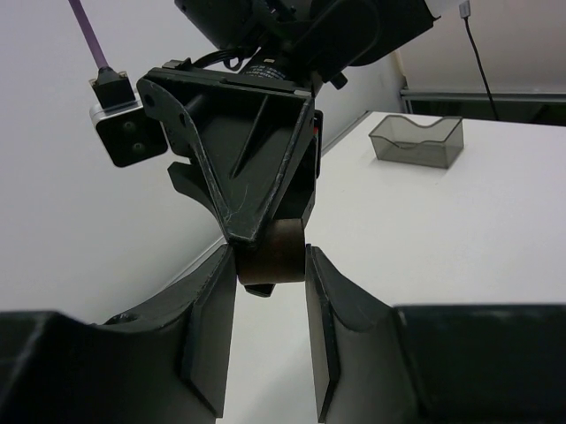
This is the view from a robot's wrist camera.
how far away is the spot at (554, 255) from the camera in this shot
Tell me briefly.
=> Somewhere near 17.1 in.
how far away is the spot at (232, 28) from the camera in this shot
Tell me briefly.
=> Somewhere near 9.3 in.
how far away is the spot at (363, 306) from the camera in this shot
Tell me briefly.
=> Somewhere near 3.2 in.
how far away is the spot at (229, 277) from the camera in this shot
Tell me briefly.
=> Somewhere near 4.9 in.
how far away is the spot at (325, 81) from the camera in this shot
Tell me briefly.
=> Somewhere near 9.2 in.
